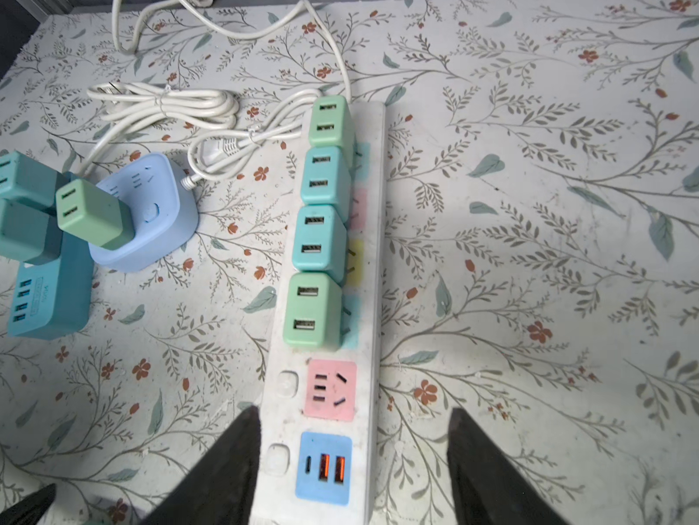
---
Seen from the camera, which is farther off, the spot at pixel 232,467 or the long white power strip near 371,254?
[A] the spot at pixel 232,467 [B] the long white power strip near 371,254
[B] the long white power strip near 371,254

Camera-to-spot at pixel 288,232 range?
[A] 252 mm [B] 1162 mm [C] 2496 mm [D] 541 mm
[A] 252 mm

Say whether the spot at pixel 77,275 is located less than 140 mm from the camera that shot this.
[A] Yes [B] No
[B] No

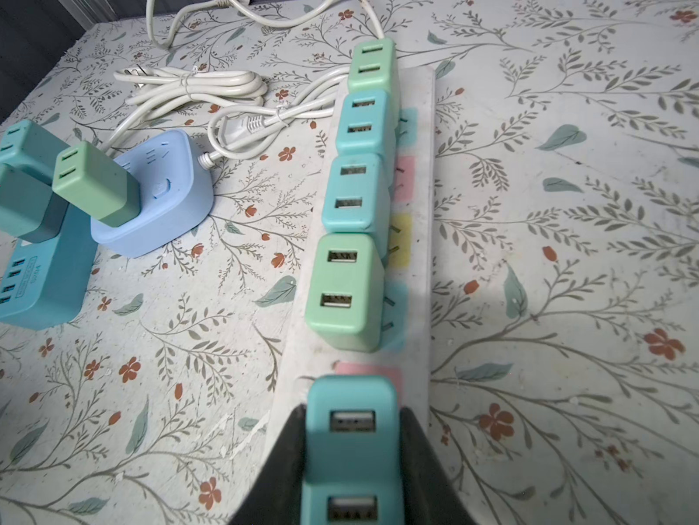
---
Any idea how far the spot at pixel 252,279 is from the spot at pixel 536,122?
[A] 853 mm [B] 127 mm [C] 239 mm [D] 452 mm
[C] 239 mm

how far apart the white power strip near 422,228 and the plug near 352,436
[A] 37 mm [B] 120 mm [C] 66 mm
[B] 120 mm

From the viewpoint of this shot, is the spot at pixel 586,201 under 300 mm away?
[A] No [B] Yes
[B] Yes

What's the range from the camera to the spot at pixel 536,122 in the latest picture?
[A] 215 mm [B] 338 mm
[A] 215 mm

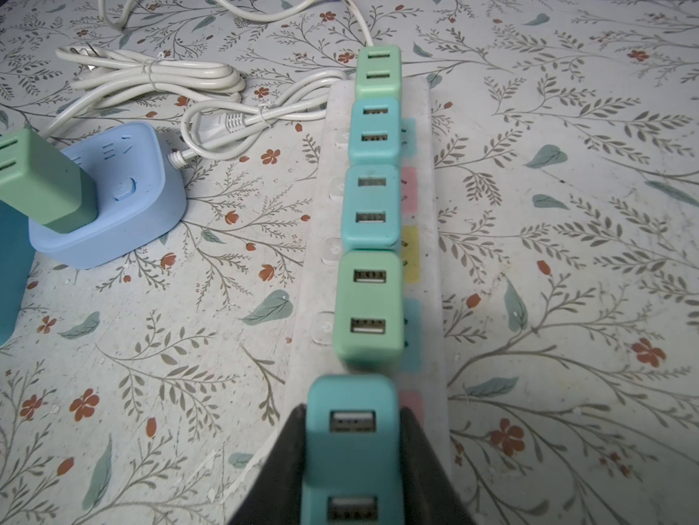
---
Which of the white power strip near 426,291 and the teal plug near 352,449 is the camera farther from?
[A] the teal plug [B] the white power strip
[B] the white power strip

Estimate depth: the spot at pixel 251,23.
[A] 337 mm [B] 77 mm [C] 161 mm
[A] 337 mm

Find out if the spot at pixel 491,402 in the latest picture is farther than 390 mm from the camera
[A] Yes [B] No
[B] No

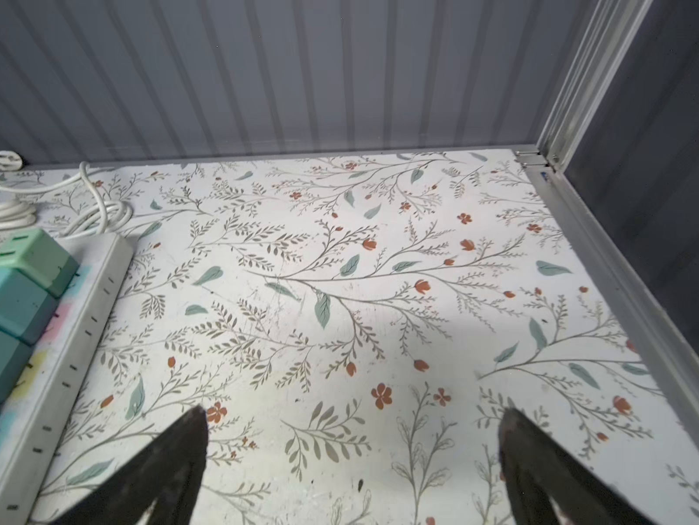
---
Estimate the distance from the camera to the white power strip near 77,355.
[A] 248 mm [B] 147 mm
[A] 248 mm

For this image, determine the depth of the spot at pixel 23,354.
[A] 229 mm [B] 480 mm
[A] 229 mm

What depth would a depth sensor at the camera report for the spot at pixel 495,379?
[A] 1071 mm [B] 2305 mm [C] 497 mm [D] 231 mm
[D] 231 mm

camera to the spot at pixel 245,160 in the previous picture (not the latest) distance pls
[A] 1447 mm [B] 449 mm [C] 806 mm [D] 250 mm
[D] 250 mm

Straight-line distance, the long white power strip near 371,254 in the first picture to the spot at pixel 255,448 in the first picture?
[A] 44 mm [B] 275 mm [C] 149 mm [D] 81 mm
[C] 149 mm

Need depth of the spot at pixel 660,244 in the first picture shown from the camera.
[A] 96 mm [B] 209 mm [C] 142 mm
[B] 209 mm

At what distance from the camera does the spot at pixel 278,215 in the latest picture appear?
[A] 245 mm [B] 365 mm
[B] 365 mm

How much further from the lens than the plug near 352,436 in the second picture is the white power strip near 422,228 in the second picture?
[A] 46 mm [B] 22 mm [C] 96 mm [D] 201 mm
[C] 96 mm

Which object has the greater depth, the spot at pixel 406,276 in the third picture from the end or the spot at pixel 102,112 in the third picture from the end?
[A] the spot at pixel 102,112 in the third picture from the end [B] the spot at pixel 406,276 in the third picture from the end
[A] the spot at pixel 102,112 in the third picture from the end

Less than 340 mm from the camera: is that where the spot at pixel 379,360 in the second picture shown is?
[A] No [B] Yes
[B] Yes

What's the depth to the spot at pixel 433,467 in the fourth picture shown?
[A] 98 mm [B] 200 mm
[B] 200 mm

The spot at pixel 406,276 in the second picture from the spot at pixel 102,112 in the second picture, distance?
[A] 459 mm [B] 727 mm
[A] 459 mm

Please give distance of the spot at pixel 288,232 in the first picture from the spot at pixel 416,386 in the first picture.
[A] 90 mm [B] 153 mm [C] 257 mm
[B] 153 mm

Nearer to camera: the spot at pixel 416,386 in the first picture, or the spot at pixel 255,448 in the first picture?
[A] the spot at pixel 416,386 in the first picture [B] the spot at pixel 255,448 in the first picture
[B] the spot at pixel 255,448 in the first picture

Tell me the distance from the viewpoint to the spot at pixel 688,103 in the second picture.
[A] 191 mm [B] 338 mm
[A] 191 mm

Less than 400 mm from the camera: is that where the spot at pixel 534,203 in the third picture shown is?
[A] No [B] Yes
[B] Yes

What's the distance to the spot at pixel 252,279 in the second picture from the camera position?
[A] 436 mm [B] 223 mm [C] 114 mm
[B] 223 mm

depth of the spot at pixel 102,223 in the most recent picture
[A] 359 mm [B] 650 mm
[A] 359 mm

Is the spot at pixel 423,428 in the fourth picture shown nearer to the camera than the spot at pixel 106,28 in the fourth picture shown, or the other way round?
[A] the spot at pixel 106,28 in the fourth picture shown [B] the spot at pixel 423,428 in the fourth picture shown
[B] the spot at pixel 423,428 in the fourth picture shown

